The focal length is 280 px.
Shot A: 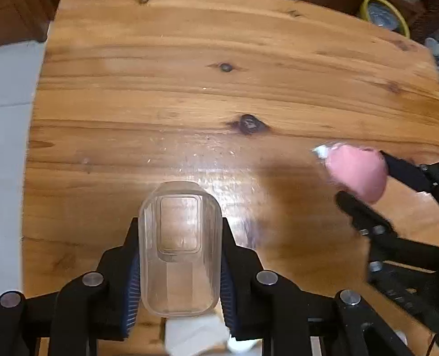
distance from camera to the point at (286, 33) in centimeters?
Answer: about 31.3 centimeters
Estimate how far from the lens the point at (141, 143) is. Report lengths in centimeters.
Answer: about 25.7 centimeters
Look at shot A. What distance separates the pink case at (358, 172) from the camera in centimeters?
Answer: about 19.8 centimeters
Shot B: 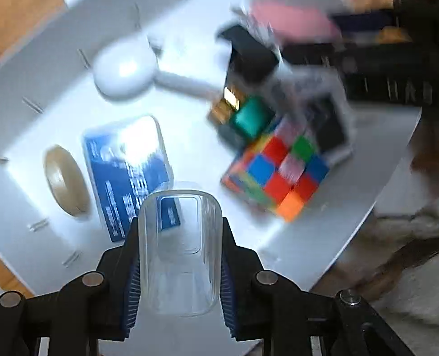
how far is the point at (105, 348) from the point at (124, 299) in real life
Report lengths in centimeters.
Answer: about 10.5 centimeters
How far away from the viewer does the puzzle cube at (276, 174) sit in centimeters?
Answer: about 18.7 centimeters
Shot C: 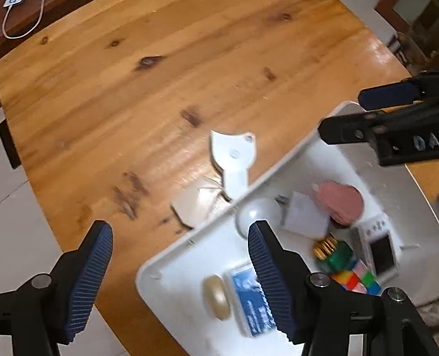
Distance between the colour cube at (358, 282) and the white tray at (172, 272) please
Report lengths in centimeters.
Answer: about 21.4 centimeters
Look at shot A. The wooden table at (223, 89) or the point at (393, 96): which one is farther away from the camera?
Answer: the point at (393, 96)
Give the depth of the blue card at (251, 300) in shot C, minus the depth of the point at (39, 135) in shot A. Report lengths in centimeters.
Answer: 4.2 centimeters
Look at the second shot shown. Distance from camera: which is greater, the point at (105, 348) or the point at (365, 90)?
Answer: the point at (105, 348)
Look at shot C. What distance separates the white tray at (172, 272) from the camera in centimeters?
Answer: about 30.4 centimeters
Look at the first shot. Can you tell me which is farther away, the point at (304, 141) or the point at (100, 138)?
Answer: the point at (304, 141)
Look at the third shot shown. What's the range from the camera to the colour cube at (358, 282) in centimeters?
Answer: about 27.2 centimeters
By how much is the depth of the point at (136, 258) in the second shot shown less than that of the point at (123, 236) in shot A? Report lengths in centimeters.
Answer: 15.0 centimeters
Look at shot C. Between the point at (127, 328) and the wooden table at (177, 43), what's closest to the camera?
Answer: the point at (127, 328)
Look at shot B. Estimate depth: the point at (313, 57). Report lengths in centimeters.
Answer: about 13.3 centimeters
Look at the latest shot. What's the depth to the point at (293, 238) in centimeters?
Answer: about 33.0 centimeters
